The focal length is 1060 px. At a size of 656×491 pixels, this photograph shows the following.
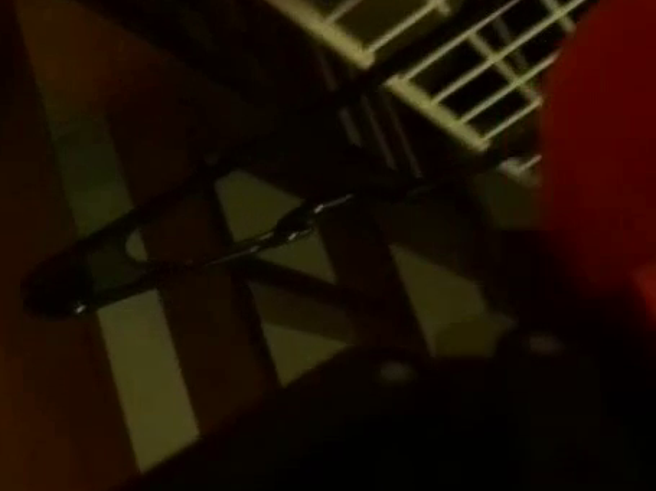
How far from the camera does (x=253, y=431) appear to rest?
11.0cm

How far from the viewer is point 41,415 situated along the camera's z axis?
0.450 meters

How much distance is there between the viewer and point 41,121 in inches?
21.23

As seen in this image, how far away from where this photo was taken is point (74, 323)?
0.490 m

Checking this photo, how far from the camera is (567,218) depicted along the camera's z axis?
0.152 meters

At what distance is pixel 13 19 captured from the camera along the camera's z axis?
1.819 ft

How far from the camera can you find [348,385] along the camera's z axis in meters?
0.118
